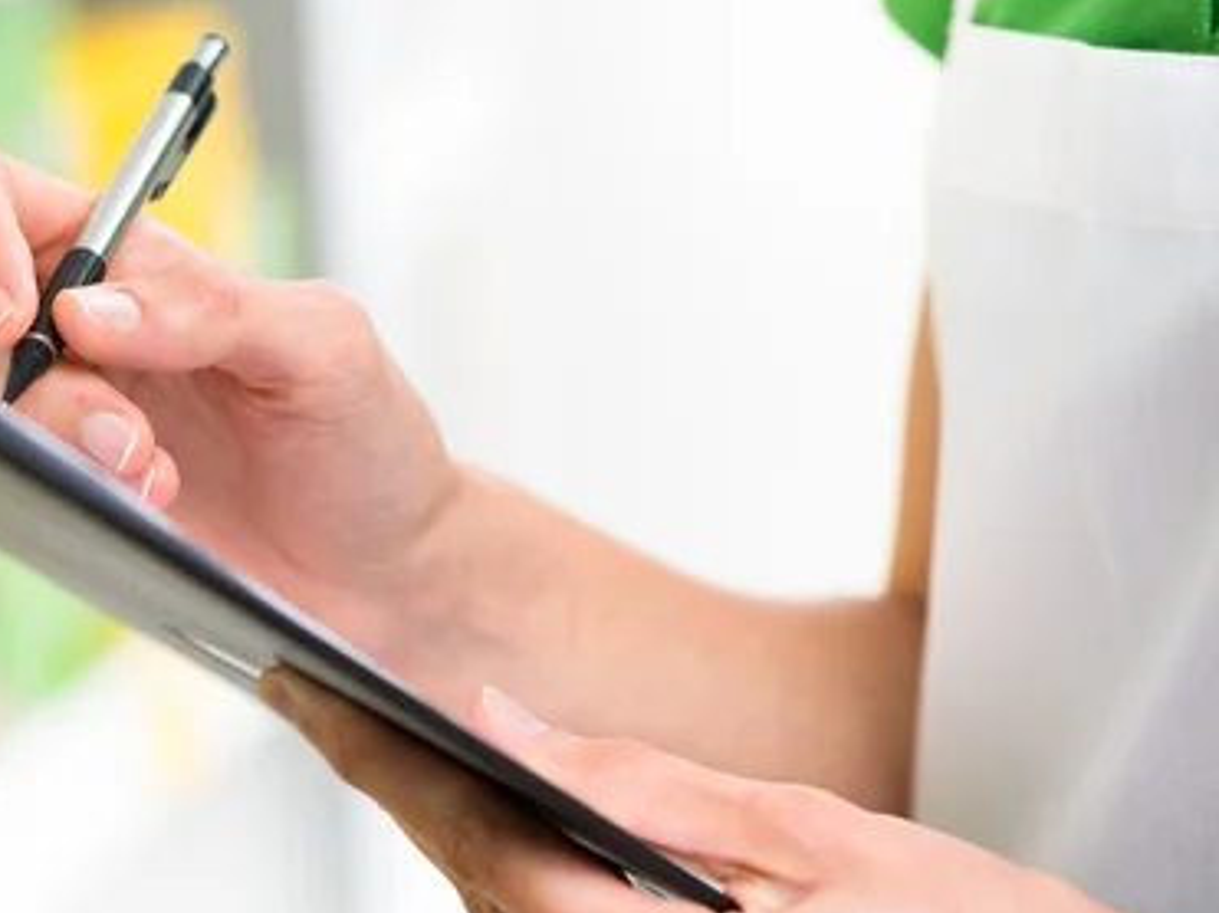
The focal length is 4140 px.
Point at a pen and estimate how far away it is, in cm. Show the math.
Position in the image: (123, 205)
Edges: (4, 402), (225, 41)
Apparent size = sqrt((225 - 4)^2 + (402 - 41)^2) = 423 px
Physical size ≈ 11.6 cm
Depth = focal length * physical size / apparent size = 4140 * 11.6 / 423 = 113.5 cm
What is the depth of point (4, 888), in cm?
162.4
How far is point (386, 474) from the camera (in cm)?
121.2
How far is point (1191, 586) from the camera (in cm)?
116.1
